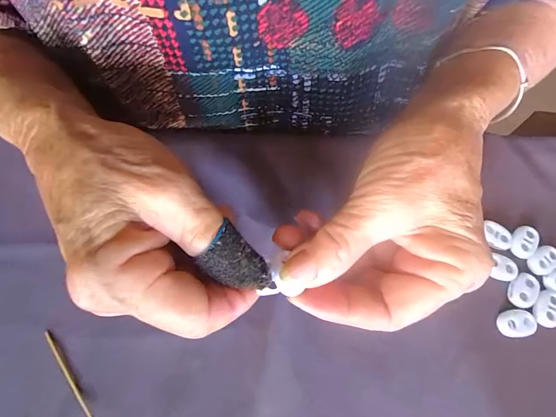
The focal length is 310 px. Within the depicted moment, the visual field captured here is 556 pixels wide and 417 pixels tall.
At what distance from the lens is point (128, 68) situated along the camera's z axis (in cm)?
18.9

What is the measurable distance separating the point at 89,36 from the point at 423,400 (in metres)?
0.271

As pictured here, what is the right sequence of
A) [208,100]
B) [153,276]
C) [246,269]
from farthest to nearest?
[208,100]
[246,269]
[153,276]

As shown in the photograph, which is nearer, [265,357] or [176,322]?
[176,322]

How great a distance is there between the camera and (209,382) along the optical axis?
167 millimetres

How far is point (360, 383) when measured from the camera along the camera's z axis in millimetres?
173

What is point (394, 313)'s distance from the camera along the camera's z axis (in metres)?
0.133

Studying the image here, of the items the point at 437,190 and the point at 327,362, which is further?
the point at 327,362

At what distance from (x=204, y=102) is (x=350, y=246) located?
13.5 cm

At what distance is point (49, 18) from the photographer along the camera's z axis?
0.189 meters

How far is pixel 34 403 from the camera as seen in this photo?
15.8 cm

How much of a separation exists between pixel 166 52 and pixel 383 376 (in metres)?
0.219

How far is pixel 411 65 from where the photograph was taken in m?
0.190

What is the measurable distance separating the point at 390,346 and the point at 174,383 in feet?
0.404

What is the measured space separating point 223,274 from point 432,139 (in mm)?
105

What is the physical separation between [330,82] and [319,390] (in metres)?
0.177

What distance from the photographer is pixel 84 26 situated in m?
0.164

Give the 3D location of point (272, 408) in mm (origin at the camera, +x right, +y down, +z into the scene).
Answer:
(-3, 106, 162)

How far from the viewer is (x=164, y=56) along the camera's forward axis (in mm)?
178

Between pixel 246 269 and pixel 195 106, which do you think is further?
pixel 195 106

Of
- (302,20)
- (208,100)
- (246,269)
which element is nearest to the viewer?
(246,269)

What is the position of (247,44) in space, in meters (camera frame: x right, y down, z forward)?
(-0.017, -0.088, 0.171)

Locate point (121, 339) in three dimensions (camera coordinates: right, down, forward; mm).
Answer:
(-89, 75, 174)
